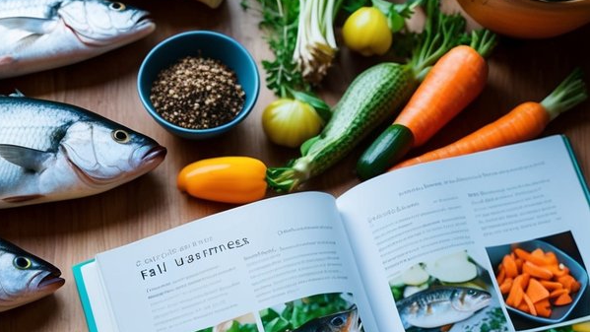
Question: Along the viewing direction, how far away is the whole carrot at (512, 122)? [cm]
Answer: That's 106.9 cm.

